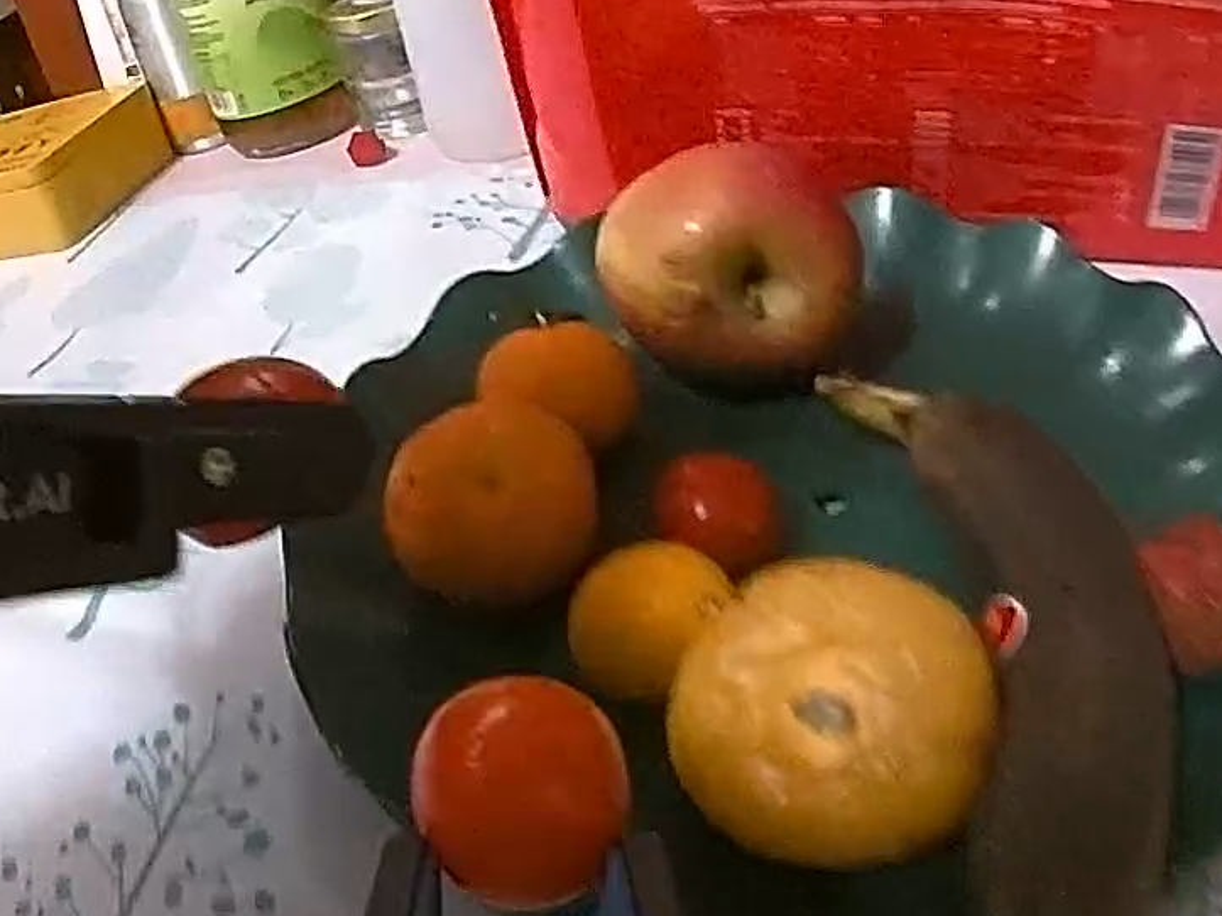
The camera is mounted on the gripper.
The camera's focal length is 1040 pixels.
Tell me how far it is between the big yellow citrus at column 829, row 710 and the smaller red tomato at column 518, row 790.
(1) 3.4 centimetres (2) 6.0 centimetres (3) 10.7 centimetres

2

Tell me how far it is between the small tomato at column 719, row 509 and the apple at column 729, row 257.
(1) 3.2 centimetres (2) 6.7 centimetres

2

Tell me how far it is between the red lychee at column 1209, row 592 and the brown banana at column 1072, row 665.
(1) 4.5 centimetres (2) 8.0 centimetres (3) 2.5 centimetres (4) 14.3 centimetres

1

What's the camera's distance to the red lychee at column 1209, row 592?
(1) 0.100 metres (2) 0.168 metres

2

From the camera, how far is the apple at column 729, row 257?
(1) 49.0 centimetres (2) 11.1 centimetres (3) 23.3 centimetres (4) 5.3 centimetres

3

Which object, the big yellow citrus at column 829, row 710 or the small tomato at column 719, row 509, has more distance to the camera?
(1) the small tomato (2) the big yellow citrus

1

